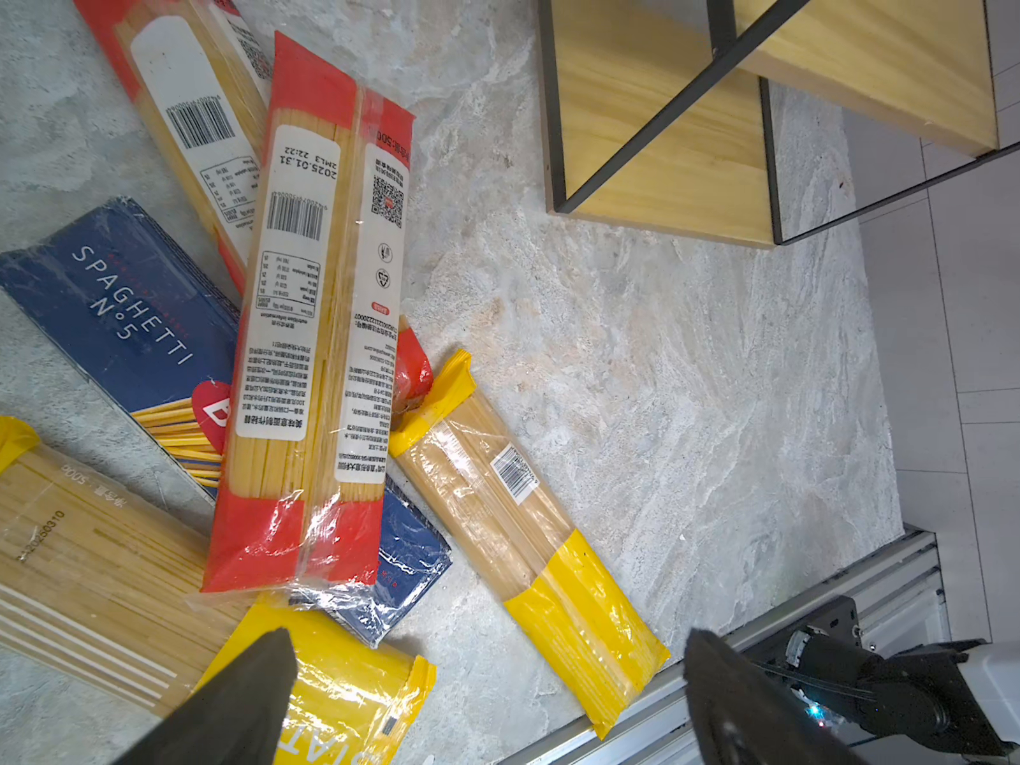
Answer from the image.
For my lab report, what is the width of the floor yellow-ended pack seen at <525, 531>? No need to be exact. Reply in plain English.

The floor yellow-ended pack seen at <525, 531> measures 8 centimeters across.

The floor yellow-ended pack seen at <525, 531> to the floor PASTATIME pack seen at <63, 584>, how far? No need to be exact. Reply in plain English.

A string stretched from the floor yellow-ended pack seen at <525, 531> to the floor PASTATIME pack seen at <63, 584> would measure 26 centimeters.

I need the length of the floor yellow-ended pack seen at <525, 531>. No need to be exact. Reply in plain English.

The object referred to as the floor yellow-ended pack seen at <525, 531> is roughly 28 centimeters long.

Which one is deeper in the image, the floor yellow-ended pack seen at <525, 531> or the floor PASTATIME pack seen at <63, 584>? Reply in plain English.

Of the floor PASTATIME pack seen at <63, 584> and the floor yellow-ended pack seen at <525, 531>, the one sitting further away is the floor yellow-ended pack.

